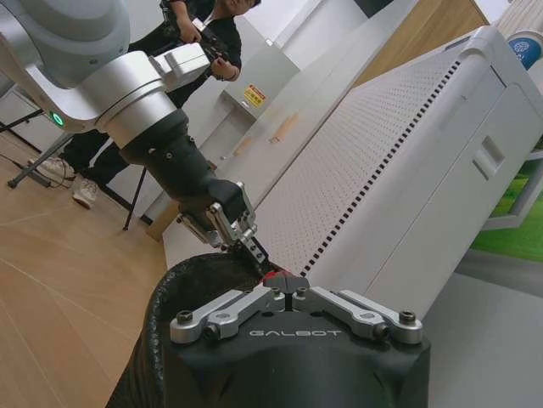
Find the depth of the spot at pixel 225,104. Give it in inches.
127.0in.
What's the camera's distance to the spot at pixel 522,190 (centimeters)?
96.4cm.
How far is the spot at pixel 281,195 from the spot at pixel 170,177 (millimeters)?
731mm.
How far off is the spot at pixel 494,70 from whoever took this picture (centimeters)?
70.4cm.
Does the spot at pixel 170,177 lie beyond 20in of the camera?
No.
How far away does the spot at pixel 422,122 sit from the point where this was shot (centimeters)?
66.7cm.
